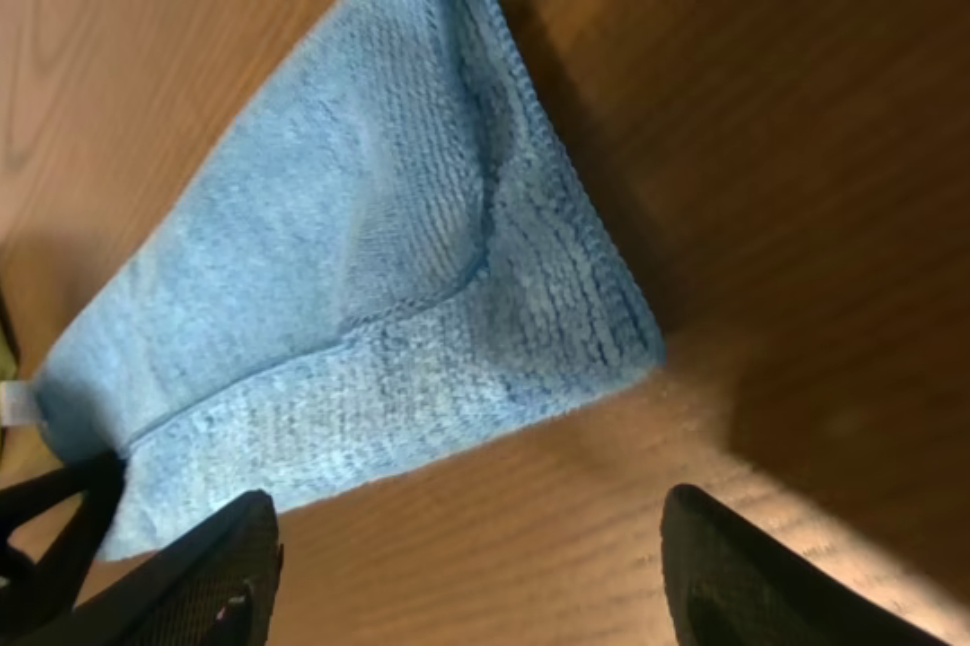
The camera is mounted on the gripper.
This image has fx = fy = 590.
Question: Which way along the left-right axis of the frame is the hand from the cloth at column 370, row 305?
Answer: right

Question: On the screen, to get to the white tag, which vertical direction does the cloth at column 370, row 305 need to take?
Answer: down

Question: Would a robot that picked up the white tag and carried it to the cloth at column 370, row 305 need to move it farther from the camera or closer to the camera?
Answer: closer

